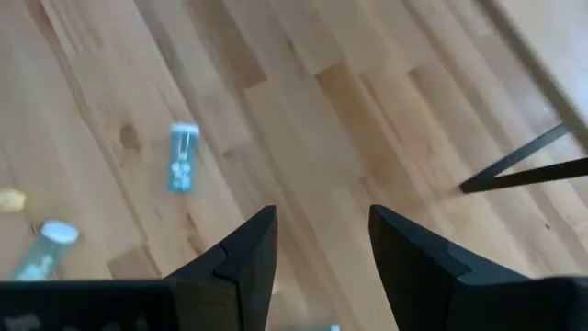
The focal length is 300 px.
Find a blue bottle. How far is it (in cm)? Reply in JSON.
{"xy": [185, 131], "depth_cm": 29.1}
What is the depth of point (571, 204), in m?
0.305
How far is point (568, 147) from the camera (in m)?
0.316
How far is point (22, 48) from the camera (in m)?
0.307
